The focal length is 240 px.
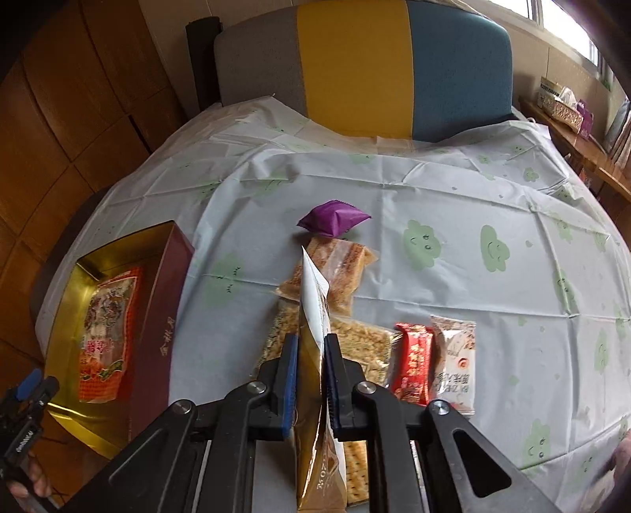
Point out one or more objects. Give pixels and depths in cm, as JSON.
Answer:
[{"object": "long white-and-gold sachet", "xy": [313, 299], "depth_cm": 11.8}, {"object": "small red bar", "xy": [414, 362], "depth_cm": 17.2}, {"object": "white bar", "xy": [453, 355], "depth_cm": 17.0}, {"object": "tablecloth", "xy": [492, 189], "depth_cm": 27.4}, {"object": "purple packet", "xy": [333, 217], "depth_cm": 24.2}, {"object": "maroon outer wall", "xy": [157, 355], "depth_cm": 19.1}]

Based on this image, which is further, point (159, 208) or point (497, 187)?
point (159, 208)

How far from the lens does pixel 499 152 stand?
0.474 m

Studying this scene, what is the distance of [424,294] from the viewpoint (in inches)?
8.56

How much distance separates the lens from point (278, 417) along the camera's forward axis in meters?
0.068

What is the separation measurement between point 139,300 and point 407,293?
1.058 ft

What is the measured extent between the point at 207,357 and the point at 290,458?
0.402ft

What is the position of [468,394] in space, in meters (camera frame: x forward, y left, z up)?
(0.153, -0.133, -0.099)

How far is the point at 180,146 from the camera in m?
0.547

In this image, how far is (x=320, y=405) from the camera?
9.8 centimetres

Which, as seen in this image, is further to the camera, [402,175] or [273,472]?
[402,175]

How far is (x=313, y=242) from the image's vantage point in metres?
0.246

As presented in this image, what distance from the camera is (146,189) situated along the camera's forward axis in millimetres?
436

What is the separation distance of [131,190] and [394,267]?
24.56 inches

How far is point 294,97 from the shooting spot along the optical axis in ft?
2.311

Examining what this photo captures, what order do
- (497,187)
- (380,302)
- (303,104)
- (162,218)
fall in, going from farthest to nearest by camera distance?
1. (303,104)
2. (162,218)
3. (497,187)
4. (380,302)

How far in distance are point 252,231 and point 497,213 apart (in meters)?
0.331

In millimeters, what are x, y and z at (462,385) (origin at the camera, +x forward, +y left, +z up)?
(158, -127, -91)
